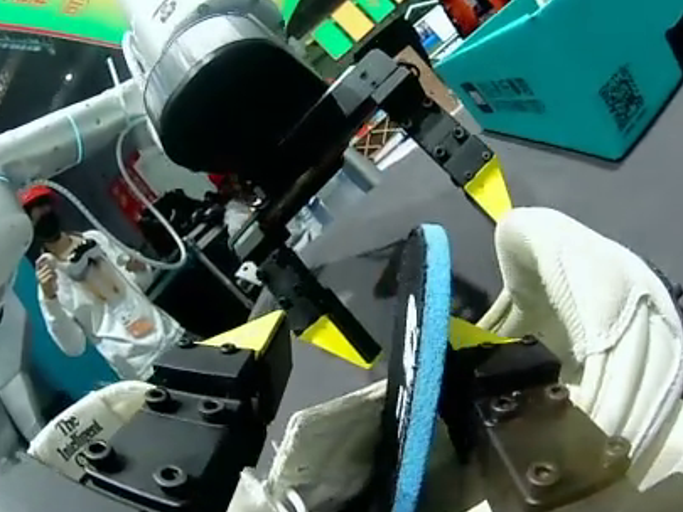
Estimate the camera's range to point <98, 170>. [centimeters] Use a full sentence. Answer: From the viewpoint of this photo, point <98, 170> is 459.7 cm away.
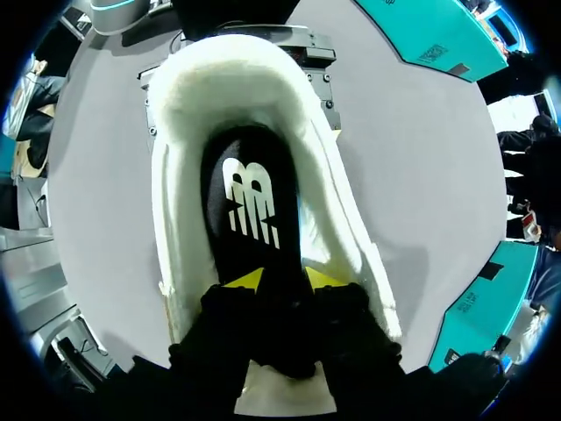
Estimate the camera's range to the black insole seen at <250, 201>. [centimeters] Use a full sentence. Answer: From the viewpoint of this photo, the black insole seen at <250, 201> is 10.7 cm away.
